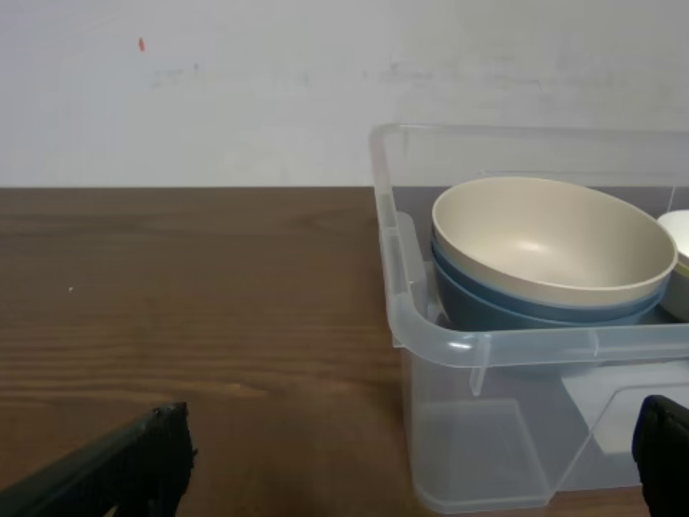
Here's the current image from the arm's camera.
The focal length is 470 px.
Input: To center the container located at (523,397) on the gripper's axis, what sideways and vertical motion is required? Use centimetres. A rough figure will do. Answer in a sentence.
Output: The sideways and vertical offset from the gripper's axis to the container located at (523,397) is 5 cm right and 6 cm down.
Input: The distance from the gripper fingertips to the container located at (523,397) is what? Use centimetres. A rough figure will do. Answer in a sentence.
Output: The Euclidean distance from the gripper fingertips to the container located at (523,397) is 11 cm.
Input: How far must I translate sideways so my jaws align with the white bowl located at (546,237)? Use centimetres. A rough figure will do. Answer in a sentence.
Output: For the fingers to line up with the white bowl located at (546,237), the hand should shift 12 cm right.
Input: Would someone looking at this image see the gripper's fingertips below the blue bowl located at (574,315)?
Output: Yes.
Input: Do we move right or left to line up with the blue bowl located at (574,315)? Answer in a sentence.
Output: To line up with the blue bowl located at (574,315), the gripper must shift right.
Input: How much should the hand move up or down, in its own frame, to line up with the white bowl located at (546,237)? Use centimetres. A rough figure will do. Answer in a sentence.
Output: The up/down offset of the white bowl located at (546,237) from the tool axis, in the end effector's frame, is 8 cm down.
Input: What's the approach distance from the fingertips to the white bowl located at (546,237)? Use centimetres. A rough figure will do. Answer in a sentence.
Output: The gripper's remaining advance to be level with the white bowl located at (546,237) is 29 cm.
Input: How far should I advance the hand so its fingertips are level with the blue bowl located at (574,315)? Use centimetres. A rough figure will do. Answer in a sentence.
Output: The approach-axis offset between the TCP and the blue bowl located at (574,315) is 16 cm.
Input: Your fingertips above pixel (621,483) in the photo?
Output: Yes.
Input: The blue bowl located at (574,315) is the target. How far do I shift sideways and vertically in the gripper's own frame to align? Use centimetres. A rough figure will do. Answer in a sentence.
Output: The alignment correction needed for the blue bowl located at (574,315) in gripper coordinates is 10 cm right and 8 cm down.
